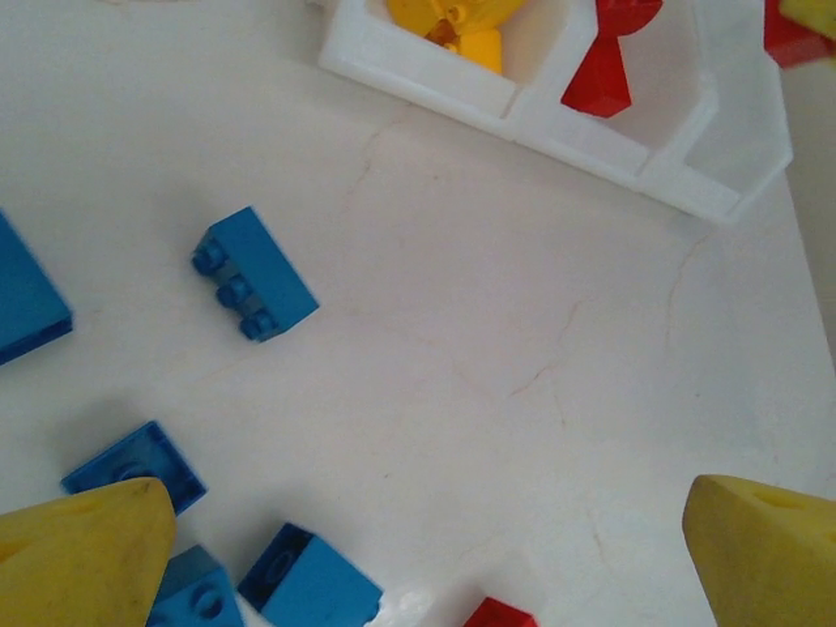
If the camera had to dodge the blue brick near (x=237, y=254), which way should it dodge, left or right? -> right
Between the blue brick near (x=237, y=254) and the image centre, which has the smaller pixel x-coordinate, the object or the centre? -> the object
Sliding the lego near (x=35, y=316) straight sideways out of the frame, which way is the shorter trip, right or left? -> left
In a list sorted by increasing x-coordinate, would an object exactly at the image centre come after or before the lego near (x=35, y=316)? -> after
